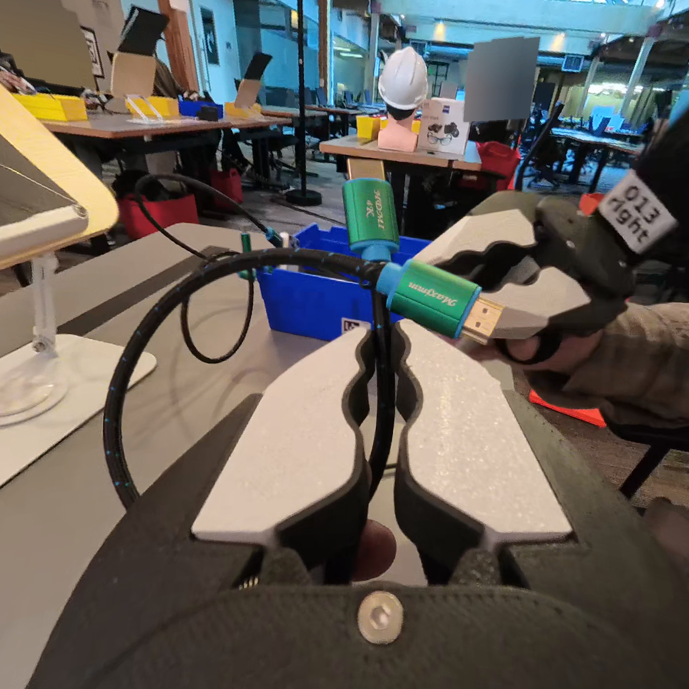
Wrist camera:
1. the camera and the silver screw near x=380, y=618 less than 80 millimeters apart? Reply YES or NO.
YES.
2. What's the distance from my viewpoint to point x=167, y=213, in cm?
Around 276.4 centimeters.
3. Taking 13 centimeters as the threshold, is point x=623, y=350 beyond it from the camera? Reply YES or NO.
YES.
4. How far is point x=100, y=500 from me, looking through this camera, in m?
Around 0.331 meters.
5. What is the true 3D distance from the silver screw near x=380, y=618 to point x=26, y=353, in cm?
Around 58.5 centimeters.
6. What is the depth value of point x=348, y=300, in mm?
Around 486 millimeters.
